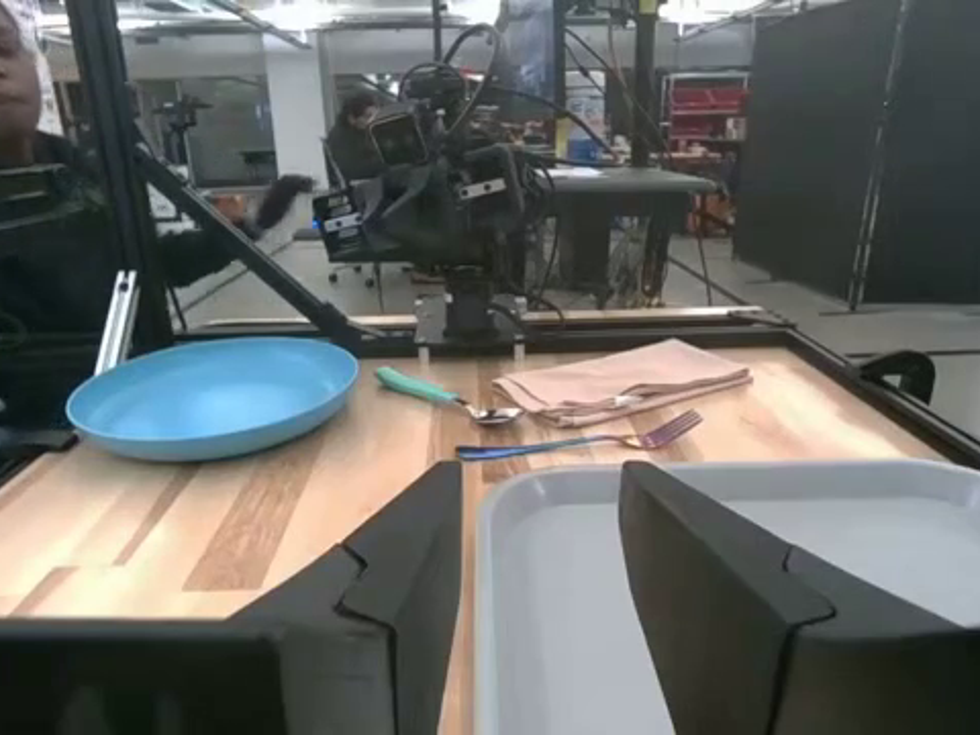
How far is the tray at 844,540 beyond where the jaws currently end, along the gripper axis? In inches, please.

10 in more.

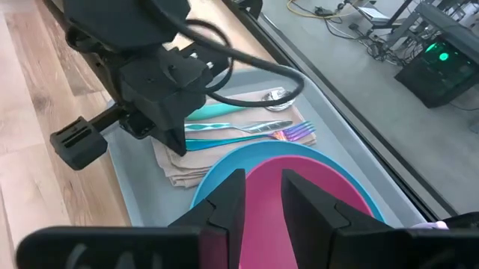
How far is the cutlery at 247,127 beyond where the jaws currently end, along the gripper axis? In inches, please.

10 in more.

